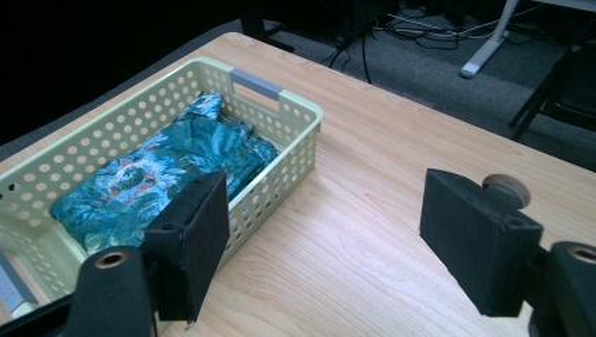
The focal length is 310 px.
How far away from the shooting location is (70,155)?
12.85 inches

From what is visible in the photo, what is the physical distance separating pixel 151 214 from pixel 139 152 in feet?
0.297

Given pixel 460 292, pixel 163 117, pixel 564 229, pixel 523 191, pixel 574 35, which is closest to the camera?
pixel 460 292

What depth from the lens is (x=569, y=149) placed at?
3.966ft

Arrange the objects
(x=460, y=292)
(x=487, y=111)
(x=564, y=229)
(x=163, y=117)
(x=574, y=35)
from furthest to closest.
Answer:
(x=574, y=35) → (x=487, y=111) → (x=163, y=117) → (x=564, y=229) → (x=460, y=292)

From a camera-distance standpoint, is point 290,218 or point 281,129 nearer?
point 290,218

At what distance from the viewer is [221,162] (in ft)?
1.161

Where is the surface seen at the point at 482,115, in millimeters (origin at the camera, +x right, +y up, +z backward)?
(828, 235, -1357)

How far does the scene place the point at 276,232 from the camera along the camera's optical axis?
32.9 cm

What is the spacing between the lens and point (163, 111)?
1.295 ft

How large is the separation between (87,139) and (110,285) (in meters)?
0.347

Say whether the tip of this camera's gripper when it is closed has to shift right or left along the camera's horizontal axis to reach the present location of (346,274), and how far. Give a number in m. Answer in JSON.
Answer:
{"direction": "right", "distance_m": 0.039}

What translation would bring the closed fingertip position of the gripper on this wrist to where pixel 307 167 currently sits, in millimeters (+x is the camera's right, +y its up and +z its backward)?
(2, 7, -247)

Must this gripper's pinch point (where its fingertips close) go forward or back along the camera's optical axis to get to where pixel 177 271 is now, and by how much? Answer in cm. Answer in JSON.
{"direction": "back", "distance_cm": 4.7}

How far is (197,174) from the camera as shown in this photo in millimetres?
352

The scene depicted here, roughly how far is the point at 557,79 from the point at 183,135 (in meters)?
0.964

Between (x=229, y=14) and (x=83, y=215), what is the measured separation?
5.638 feet

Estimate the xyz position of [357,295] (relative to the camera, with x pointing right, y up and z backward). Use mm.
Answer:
(56, -119, -284)

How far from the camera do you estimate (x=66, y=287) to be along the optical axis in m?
0.294

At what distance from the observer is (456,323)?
0.868ft

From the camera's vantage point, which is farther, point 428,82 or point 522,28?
point 522,28

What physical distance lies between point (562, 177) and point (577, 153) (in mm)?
1157

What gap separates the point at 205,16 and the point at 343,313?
1744 millimetres

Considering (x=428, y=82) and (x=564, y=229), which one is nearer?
(x=564, y=229)

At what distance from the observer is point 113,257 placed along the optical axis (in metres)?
0.062

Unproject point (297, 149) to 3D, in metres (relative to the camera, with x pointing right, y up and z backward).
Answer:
(0.000, 0.019, -0.310)

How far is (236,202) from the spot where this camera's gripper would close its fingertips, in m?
0.158
